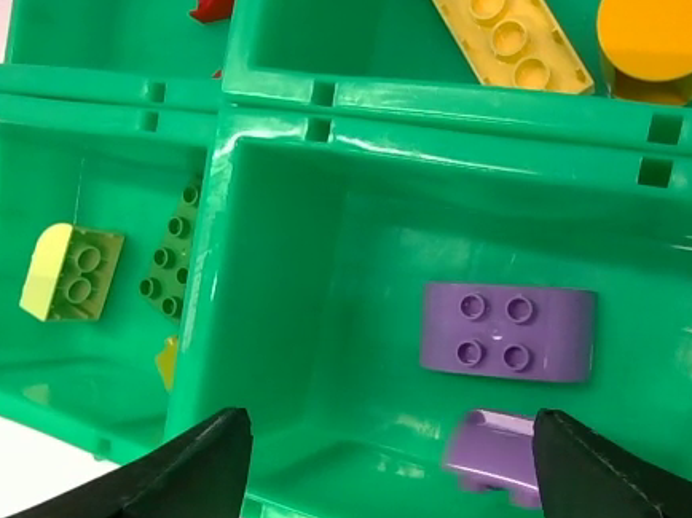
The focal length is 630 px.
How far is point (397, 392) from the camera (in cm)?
25.1
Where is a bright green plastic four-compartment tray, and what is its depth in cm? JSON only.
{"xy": [318, 59], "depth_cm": 21.0}
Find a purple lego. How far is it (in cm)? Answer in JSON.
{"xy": [495, 330], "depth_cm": 21.5}
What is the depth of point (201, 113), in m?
0.194
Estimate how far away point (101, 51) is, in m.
0.310
